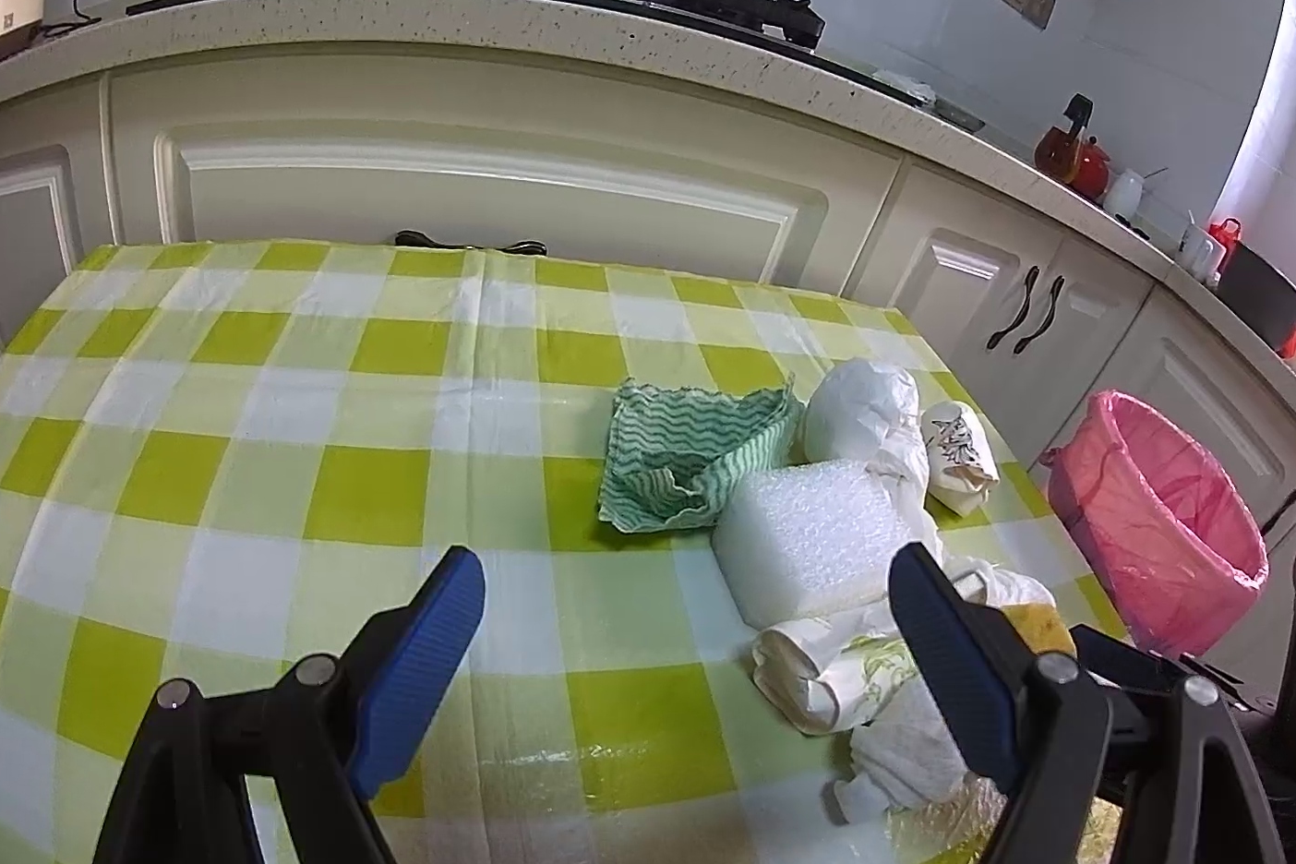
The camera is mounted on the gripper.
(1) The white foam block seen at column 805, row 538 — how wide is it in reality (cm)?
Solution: Roughly 8.3 cm.
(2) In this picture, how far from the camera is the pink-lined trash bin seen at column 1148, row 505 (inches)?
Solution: Close to 11.6 in.
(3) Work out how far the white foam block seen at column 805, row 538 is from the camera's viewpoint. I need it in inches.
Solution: Roughly 8.6 in from the viewpoint.
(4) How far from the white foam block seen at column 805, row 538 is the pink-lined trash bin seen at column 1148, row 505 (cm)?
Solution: roughly 28.2 cm
